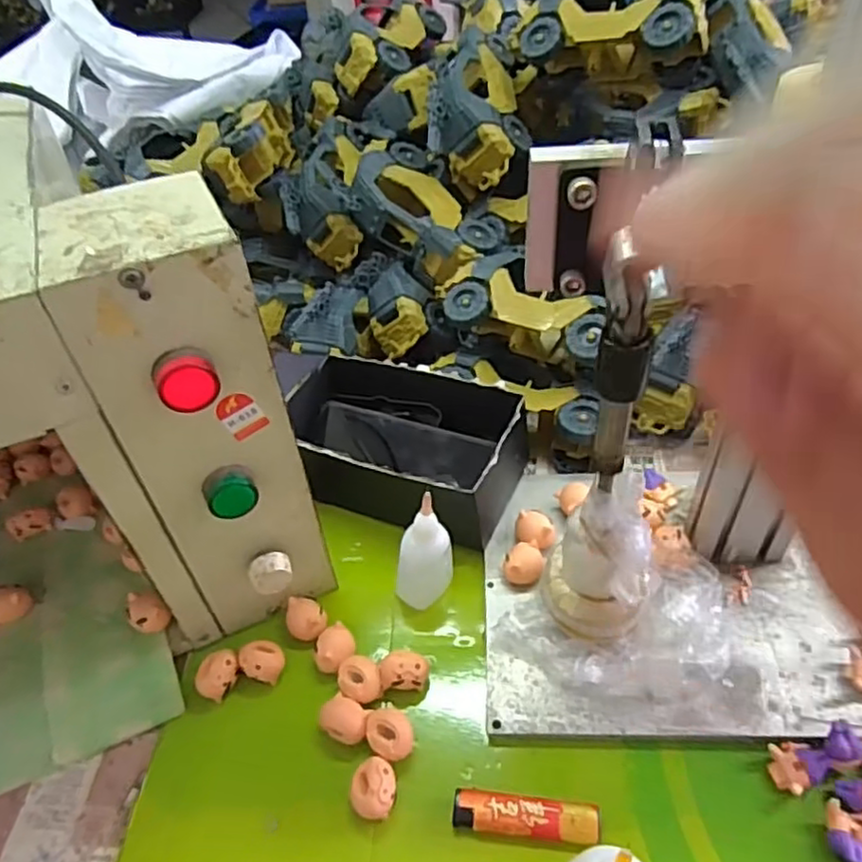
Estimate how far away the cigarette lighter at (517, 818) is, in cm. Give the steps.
Opposite edges: (452, 808), (600, 827)
Physical size ≈ 8.3 cm
Size in the image = √((600 - 452)² + (827 - 808)²) = 149 px
Focal length ≈ 670 px
Depth = focal length · physical size / size in the image = 670 · 8.3 / 149 = 37.3 cm
